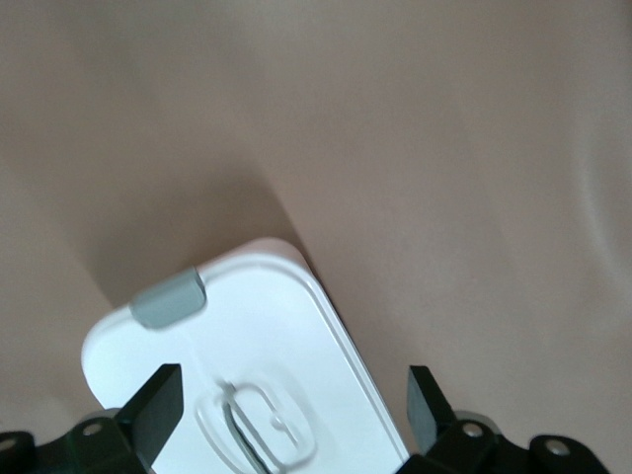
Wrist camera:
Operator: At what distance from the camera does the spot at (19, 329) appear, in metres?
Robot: Around 0.497 m.
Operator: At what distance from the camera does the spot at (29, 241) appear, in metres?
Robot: Around 0.462 m.
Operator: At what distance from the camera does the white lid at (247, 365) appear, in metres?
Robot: Around 0.344 m.
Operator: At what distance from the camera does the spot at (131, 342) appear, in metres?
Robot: Around 0.332 m.
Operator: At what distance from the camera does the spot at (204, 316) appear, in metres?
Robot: Around 0.326 m.
